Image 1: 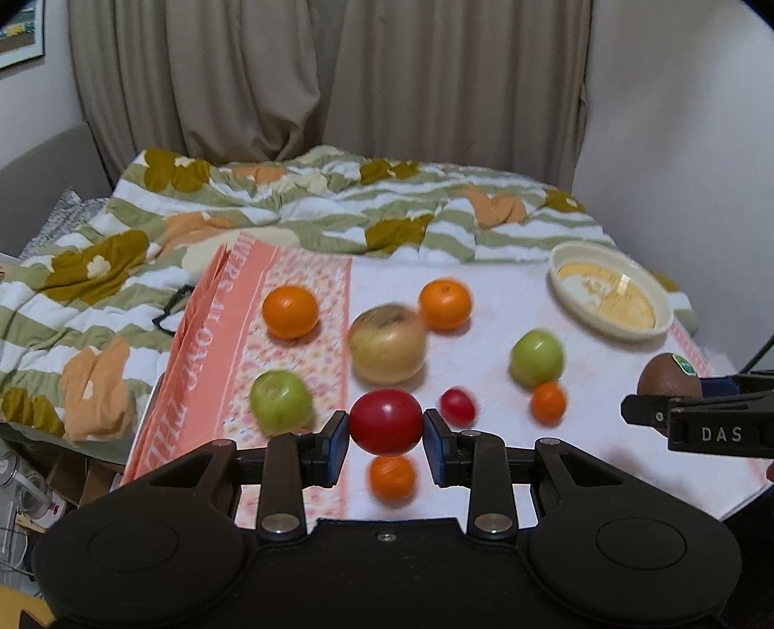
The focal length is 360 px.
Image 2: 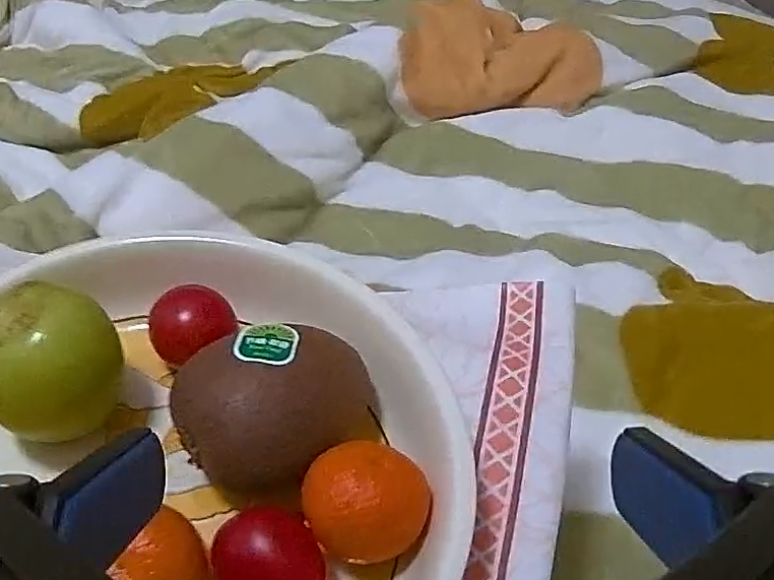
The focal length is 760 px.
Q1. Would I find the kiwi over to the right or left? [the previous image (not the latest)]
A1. right

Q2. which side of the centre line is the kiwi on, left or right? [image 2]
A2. left

